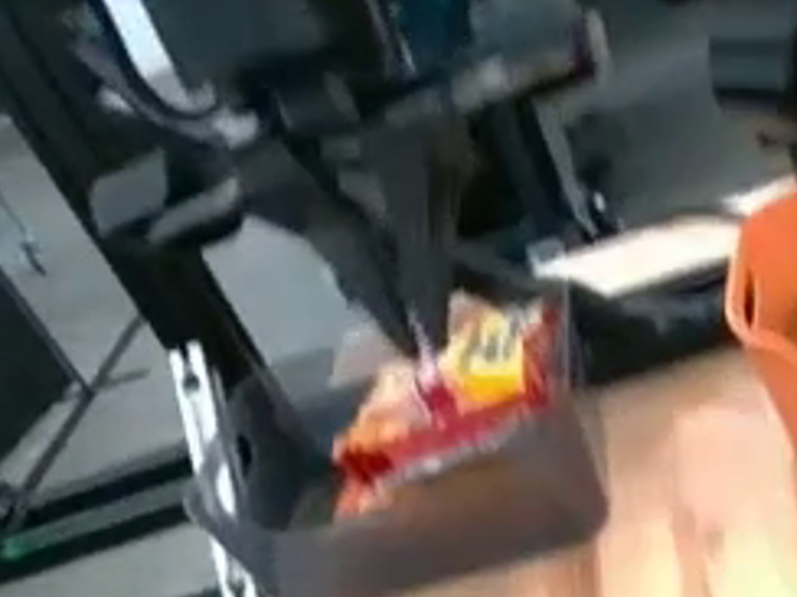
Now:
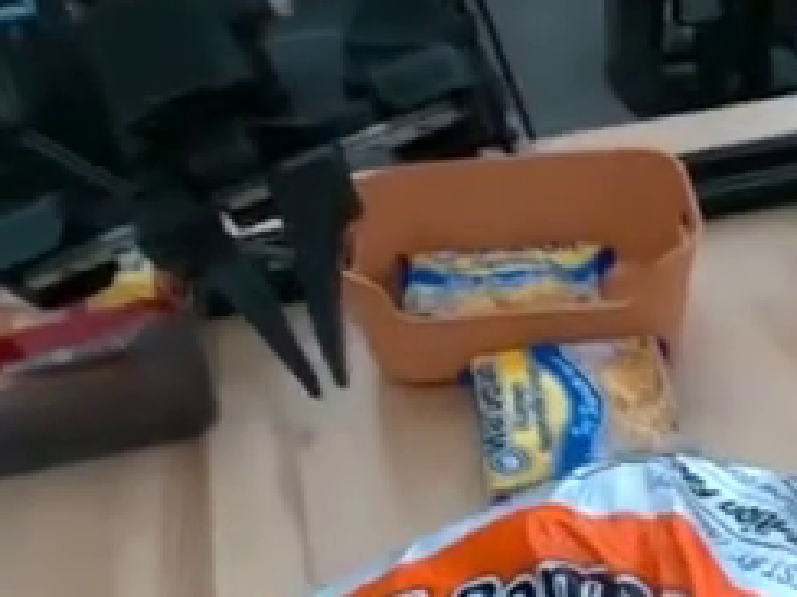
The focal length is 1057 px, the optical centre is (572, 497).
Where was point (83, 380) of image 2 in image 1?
[457, 489]
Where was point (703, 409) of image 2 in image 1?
out of view
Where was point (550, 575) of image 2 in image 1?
moved
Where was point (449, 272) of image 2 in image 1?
out of view
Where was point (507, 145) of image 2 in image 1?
out of view
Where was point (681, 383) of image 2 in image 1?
out of view
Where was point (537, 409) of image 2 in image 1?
out of view
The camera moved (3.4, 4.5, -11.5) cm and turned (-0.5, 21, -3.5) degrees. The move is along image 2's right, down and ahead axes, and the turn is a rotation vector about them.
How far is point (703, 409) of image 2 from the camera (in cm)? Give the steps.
In image 1: out of view, so can't triangulate
Estimated depth ≈ 57.3 cm
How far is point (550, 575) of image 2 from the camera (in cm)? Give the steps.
In image 1: it moved, so can't triangulate
Estimated depth ≈ 10.7 cm
